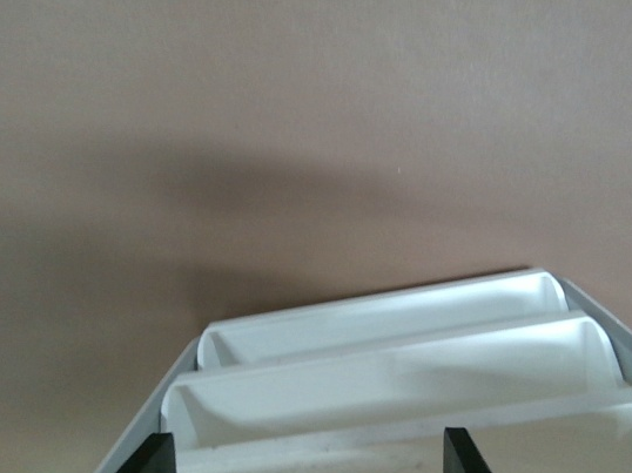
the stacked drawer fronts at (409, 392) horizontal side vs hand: Right
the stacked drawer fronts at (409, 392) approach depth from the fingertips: 94 millimetres
